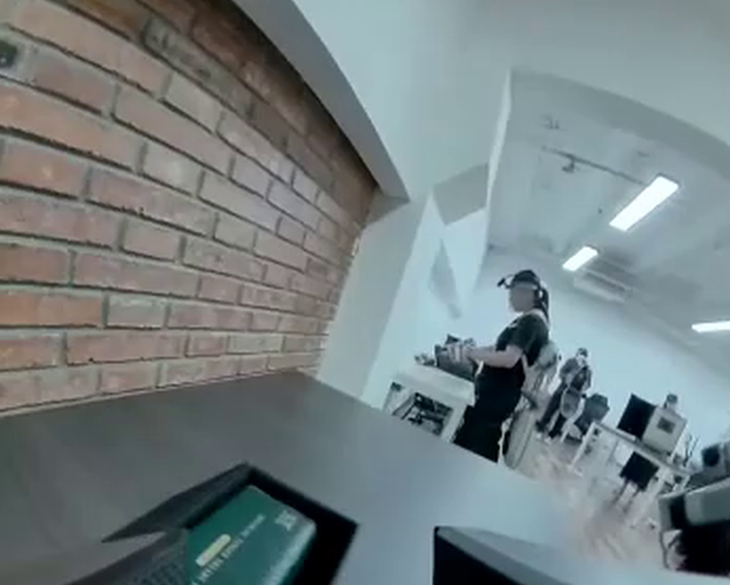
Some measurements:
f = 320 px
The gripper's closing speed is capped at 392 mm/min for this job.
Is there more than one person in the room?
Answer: Yes, there is more than one person in the room.
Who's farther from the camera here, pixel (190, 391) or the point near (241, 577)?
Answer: Pixel (190, 391) is the farther one.
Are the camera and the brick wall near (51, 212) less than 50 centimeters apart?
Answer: Yes.
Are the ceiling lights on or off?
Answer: The ceiling lights are on.
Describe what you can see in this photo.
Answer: A dark tabletop runs alongside a brick wall, with a green item with light print on it in the foreground. Beyond it is a bright white room where a person in dark clothes and headgear stands at a table. Other people, desks and a monitor are further back.
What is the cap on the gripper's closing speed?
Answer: 392 mm/min
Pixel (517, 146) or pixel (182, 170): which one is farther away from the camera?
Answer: I'd go with pixel (517, 146).
